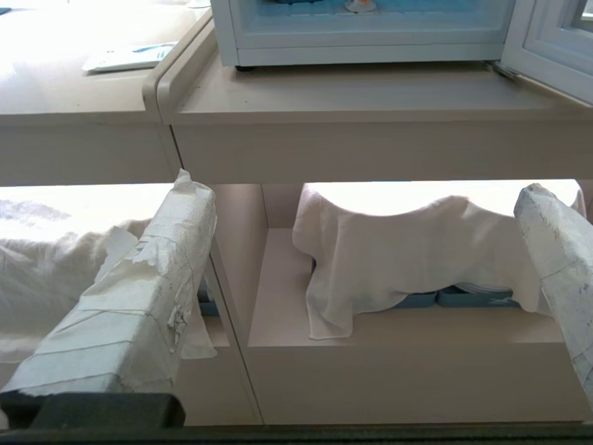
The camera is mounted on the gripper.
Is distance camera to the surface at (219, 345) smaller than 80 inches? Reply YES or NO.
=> YES
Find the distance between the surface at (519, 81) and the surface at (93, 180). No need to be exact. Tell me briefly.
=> Just about 22 inches.
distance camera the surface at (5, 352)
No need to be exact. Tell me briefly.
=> Somewhere near 34 inches.
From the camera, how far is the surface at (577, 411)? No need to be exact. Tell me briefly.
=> 37 inches.
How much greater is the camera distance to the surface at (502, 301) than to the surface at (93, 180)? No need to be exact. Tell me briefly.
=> The surface at (502, 301) sits 10 inches further back.
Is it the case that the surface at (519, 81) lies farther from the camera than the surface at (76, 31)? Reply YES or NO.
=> NO
